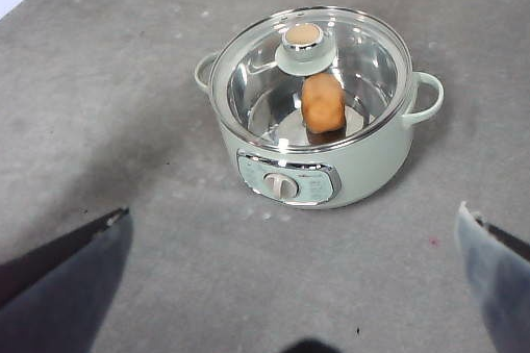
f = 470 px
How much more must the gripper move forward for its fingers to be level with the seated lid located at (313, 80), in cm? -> Roughly 43.3 centimetres ahead of the tips.
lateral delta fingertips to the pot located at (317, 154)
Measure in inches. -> Probably 0.6 inches to the right.
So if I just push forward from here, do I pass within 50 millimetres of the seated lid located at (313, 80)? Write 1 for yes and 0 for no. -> 0
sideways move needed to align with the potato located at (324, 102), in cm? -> 2.6 centimetres to the right, approximately.
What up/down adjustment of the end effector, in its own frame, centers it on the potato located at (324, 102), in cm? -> It's 10.1 centimetres down.
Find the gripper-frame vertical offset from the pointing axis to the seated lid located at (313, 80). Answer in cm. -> You'd move 7.7 centimetres down.
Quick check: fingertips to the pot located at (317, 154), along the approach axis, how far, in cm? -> 32.5 centimetres.
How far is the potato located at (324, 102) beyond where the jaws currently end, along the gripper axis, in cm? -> Looks like 42.3 centimetres.
